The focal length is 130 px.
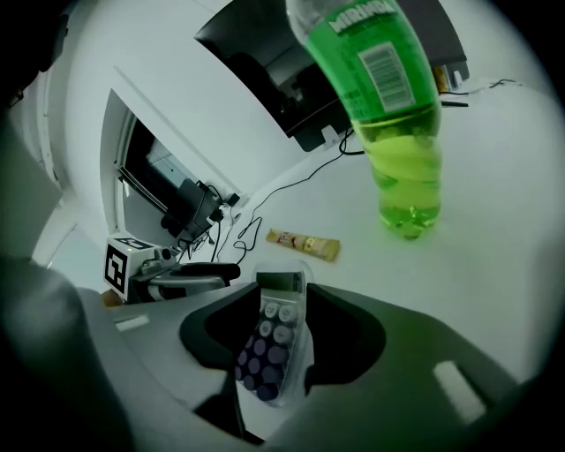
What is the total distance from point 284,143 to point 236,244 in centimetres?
40.9

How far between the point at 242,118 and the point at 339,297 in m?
0.595

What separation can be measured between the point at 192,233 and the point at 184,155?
1.372 feet

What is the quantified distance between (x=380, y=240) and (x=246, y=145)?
55.5 cm

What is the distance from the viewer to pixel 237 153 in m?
0.511

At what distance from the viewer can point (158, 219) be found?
500 mm

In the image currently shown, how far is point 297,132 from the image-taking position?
27.9 cm

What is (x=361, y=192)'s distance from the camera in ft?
0.631

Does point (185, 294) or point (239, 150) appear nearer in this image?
point (185, 294)

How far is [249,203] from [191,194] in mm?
300

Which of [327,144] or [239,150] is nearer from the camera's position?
[327,144]

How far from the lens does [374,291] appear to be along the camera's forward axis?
0.351 ft

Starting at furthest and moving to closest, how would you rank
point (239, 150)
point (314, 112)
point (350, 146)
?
point (239, 150) → point (350, 146) → point (314, 112)

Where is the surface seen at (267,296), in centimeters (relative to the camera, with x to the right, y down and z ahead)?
(-1.9, 8.8, 15.1)

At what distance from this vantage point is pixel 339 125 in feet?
1.063

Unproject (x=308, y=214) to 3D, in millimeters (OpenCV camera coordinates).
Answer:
(47, -17, 242)

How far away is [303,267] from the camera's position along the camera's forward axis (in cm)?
15.7

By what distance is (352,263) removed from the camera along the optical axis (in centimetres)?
14.0

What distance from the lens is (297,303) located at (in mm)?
127

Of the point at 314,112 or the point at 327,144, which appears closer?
the point at 314,112

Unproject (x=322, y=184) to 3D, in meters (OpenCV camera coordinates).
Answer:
(0.085, -0.086, 0.276)

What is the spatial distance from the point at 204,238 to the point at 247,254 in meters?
0.495

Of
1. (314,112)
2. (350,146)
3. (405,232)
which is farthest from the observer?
(350,146)
